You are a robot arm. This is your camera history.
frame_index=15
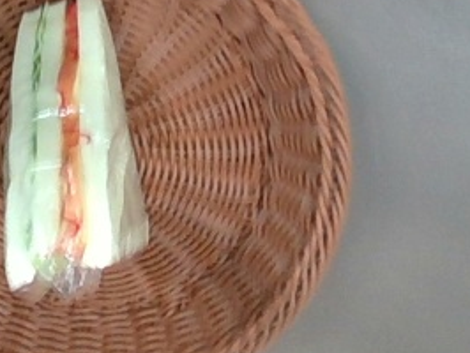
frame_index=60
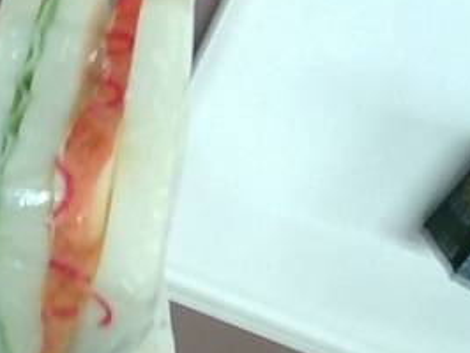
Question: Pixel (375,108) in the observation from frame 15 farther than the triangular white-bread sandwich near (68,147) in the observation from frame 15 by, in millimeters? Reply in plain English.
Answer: 99 mm farther.

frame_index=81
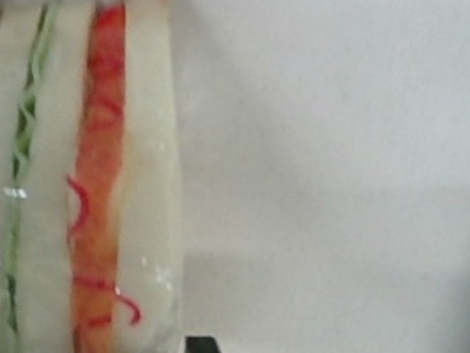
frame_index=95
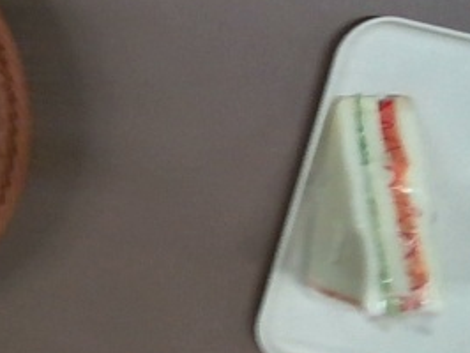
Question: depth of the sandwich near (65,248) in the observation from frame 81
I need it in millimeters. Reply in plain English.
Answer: About 146 mm.

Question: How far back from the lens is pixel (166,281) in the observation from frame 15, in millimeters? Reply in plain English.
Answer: 431 mm.

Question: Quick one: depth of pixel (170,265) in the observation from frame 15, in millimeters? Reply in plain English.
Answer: It's roughly 426 mm from the lens.

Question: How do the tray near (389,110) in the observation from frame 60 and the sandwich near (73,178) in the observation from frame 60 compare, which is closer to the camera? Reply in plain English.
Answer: The sandwich, by the look of it.

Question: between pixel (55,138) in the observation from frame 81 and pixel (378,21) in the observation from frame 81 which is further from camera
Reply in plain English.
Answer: I'd go with pixel (378,21) in the observation from frame 81.

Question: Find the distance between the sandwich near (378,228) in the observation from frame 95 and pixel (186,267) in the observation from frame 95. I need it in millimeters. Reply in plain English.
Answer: It comes to 144 mm.

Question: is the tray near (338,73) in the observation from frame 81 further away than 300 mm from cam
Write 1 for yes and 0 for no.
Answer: 0

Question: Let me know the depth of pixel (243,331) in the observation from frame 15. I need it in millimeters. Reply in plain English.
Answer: Maybe 399 mm.

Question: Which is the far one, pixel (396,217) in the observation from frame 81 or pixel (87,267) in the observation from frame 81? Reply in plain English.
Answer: Pixel (396,217) in the observation from frame 81 lies farther out.

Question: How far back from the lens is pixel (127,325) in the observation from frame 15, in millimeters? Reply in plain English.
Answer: 431 mm from the camera.

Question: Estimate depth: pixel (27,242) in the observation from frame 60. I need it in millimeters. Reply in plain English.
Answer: Roughly 134 mm.

